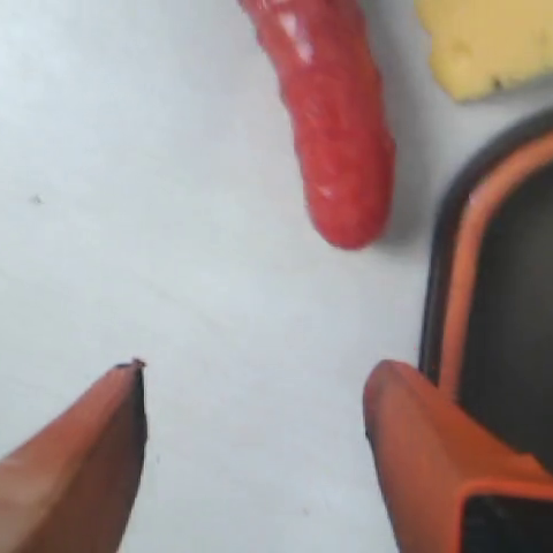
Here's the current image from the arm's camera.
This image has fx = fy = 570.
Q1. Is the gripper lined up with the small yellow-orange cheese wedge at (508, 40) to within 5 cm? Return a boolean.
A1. False

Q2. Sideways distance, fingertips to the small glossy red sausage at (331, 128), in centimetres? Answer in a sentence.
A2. With respect to the gripper tips, the lateral displacement of the small glossy red sausage at (331, 128) is 1.9 cm right.

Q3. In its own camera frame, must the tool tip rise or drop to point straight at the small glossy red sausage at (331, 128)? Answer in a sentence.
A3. In the camera picture, the vertical way to aim at the small glossy red sausage at (331, 128) is up.

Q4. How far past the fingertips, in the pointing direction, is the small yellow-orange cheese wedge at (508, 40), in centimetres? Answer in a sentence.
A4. In the gripper's forward direction, the gap from the tips to the small yellow-orange cheese wedge at (508, 40) measures 5.8 cm.

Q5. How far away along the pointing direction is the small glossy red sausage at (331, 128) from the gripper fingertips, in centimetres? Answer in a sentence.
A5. To be level with the small glossy red sausage at (331, 128), the gripper must still advance 5.0 cm.

